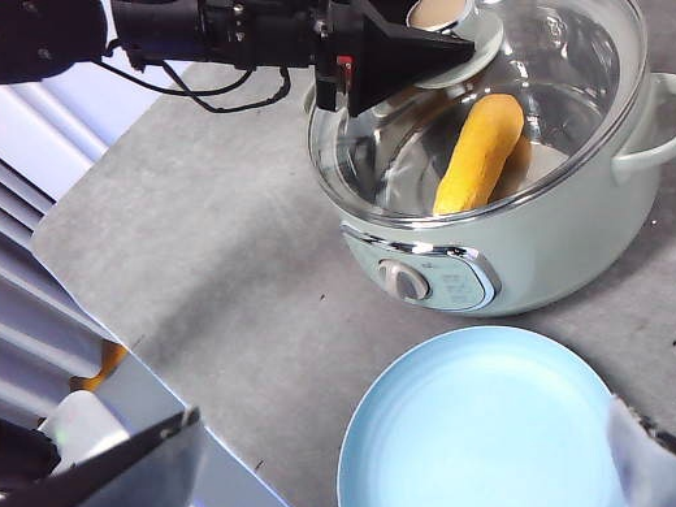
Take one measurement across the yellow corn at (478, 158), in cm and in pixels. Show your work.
Actual size: about 4.1 cm
Edges: (455, 146), (502, 170)
Apparent size = sqrt((502 - 455)^2 + (170 - 146)^2) = 53 px
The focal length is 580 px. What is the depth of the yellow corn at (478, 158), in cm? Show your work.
Depth = focal length * actual size / apparent size = 580 * 4.1 / 53 = 44.9 cm
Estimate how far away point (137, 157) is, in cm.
79.0
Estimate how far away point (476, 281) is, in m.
0.38
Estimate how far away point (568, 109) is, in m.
0.48
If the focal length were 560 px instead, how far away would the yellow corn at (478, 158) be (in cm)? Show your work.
Depth = focal length * actual size / apparent size = 560 * 4.1 / 53 = 43.3 cm
